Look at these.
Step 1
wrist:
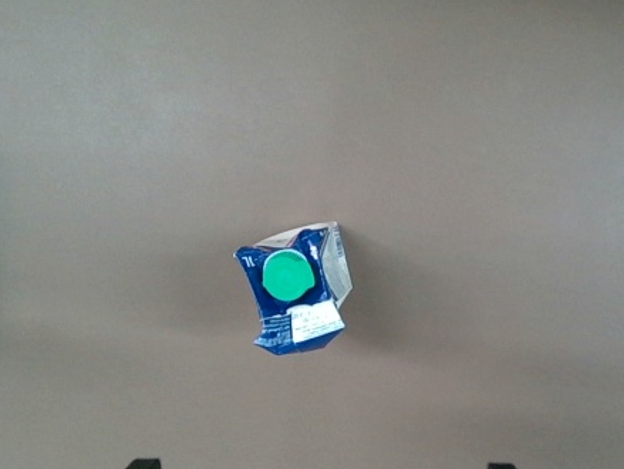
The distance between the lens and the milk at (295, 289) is 363 millimetres.
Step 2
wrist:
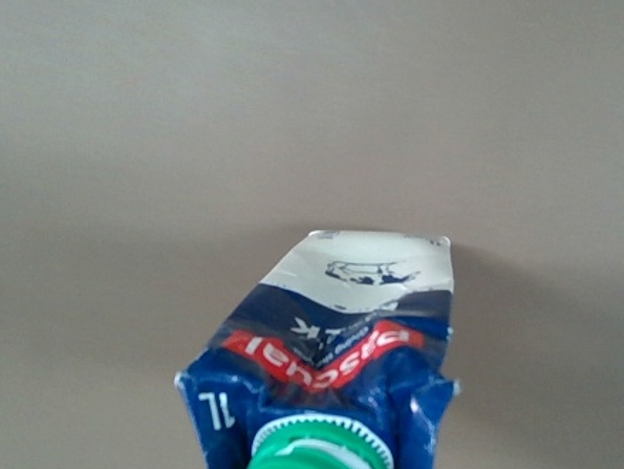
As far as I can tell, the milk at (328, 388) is 124 millimetres from the camera.
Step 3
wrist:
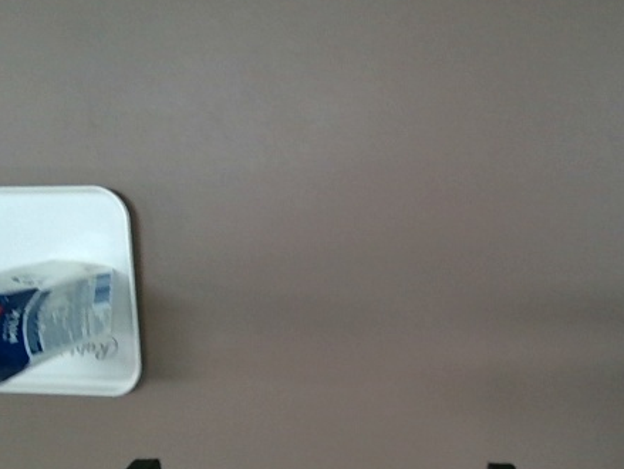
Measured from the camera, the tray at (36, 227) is 602 millimetres away.
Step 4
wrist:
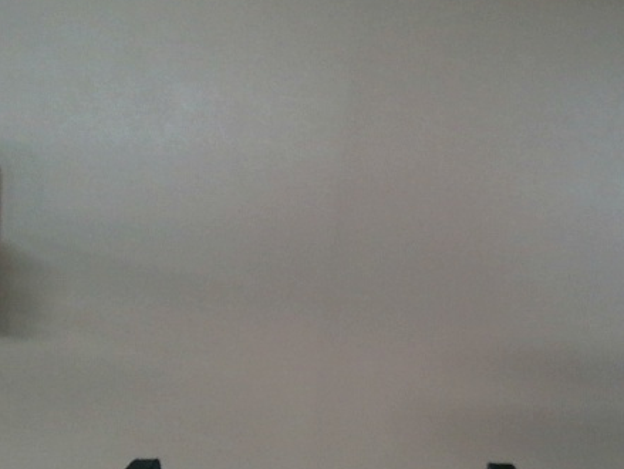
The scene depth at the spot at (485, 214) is 554 millimetres.
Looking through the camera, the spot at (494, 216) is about 553 millimetres away.
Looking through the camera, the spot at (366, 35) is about 560 millimetres away.
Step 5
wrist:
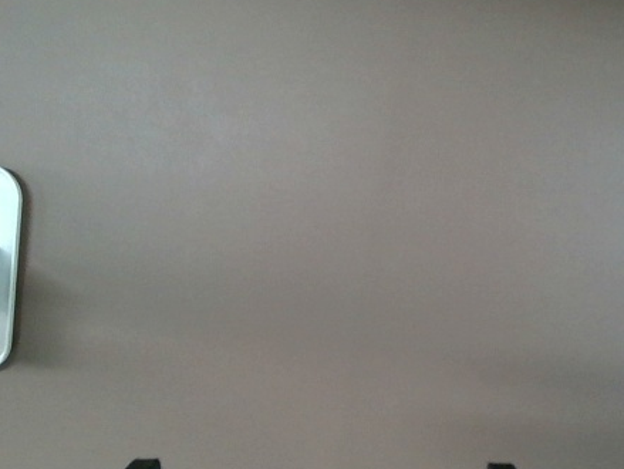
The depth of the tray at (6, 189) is 602 millimetres.
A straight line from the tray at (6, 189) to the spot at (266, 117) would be 281 millimetres long.
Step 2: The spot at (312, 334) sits 154 millimetres from the camera.
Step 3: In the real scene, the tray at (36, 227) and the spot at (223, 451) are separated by 308 millimetres, point to point.
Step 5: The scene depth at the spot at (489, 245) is 536 millimetres.
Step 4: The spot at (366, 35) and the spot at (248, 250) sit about 249 millimetres from each other.
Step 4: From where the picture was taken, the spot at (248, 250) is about 587 millimetres away.
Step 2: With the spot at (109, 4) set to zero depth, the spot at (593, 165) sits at -49 millimetres.
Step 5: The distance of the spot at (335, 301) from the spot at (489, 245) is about 165 millimetres.
